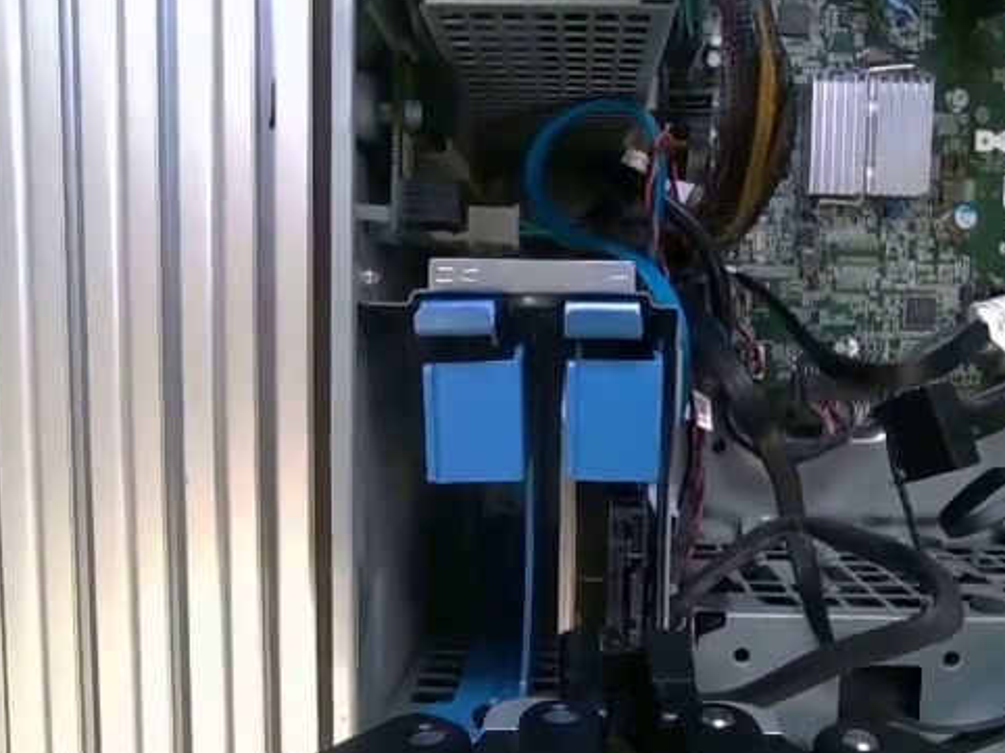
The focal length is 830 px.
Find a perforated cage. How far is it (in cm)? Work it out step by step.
Location: (522, 57)
Opposite edges: (449, 61), (659, 61)
Apparent size = 659 − 449 = 210 px
True size ≈ 5.0 cm
Depth = focal length × true size ÷ apparent size = 830 × 5.0 ÷ 210 = 19.8 cm
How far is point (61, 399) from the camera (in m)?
0.34
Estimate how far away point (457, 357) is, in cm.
17.8
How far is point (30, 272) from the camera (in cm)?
33.8
